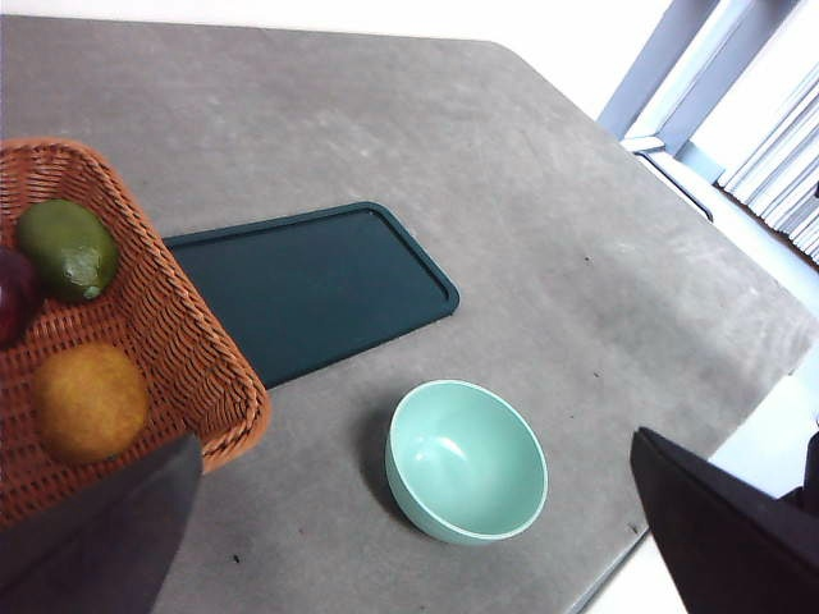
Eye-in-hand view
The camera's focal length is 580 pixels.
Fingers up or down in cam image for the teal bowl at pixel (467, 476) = down
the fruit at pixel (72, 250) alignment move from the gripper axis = left: 22.7 centimetres and down: 2.7 centimetres
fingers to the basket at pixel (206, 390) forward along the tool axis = 22.9 centimetres
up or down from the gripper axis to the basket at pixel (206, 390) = down
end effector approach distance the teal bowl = 26.9 centimetres
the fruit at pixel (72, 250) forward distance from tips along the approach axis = 26.5 centimetres
